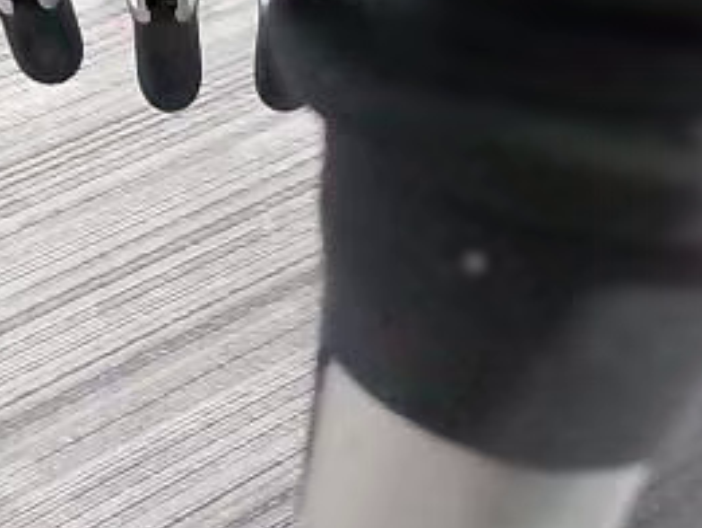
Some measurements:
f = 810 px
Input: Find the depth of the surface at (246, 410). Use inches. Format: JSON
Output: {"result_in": 23.3}
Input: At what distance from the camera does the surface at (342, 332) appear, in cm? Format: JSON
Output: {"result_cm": 7.6}
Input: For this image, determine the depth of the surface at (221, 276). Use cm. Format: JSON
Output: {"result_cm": 62.4}
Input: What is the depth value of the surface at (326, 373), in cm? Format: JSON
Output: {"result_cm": 8.1}
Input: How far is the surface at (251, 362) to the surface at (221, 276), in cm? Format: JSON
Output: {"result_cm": 7.2}
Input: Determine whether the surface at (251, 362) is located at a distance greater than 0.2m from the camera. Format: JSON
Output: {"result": true}
